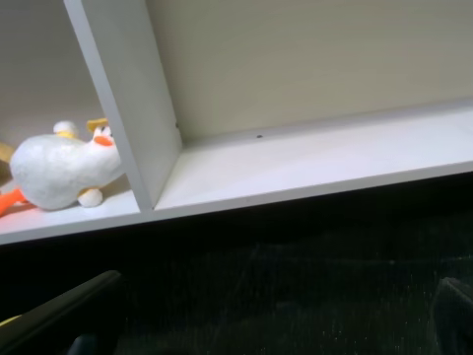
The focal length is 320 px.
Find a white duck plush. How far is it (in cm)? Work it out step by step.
Pixel: (63, 167)
Opposite edges: (36, 136), (47, 209)
Size in the image = sqrt((47 - 36)^2 + (209 - 136)^2) = 74 px
Actual size: about 7.4 cm
Distance = focal length * actual size / size in the image = 320 * 7.4 / 74 = 32.0 cm
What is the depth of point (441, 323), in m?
0.093
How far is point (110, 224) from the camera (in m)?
0.315
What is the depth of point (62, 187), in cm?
31.9
